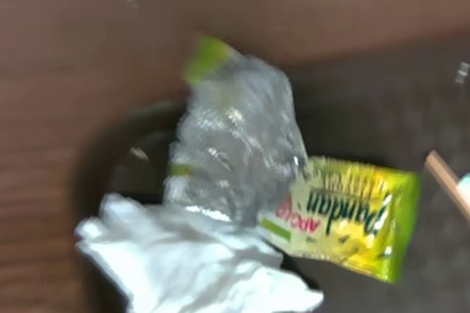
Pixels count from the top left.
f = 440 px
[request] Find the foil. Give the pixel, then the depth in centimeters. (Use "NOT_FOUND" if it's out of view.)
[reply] (230, 146), 22 centimeters
